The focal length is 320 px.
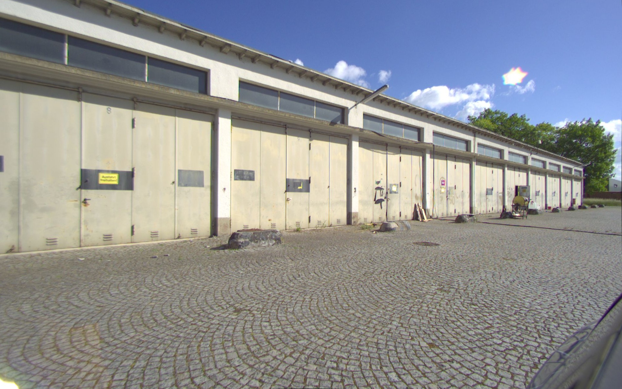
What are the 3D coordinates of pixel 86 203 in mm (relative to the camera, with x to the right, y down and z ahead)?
(-5204, 284, 7616)

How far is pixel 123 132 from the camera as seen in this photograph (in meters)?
8.11

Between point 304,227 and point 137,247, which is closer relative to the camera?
point 137,247

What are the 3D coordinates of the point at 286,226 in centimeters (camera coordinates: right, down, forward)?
(-72, 123, 1139)

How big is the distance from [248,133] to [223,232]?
124 inches

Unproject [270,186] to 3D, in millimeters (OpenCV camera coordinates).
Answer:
(-1240, -129, 10965)

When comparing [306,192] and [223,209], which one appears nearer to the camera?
[223,209]

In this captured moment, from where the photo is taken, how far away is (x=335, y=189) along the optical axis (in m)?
13.0

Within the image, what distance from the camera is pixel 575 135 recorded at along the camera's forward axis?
4642cm

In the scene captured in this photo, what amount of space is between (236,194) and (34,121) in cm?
513

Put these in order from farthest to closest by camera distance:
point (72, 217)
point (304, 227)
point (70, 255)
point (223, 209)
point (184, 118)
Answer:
point (304, 227) > point (223, 209) > point (184, 118) > point (72, 217) > point (70, 255)

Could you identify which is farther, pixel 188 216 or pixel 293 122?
pixel 293 122

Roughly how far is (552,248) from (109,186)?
11375mm

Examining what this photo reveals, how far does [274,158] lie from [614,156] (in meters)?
56.3

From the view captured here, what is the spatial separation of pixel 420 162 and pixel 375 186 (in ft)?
13.1

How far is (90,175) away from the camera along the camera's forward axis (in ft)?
25.1

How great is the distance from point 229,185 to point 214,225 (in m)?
1.24

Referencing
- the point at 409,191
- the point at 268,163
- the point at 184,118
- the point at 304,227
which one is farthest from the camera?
the point at 409,191

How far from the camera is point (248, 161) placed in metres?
10.4

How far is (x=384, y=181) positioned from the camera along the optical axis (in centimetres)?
1517

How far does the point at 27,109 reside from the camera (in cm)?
691

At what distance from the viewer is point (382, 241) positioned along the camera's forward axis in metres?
9.11

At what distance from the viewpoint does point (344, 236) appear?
995 cm
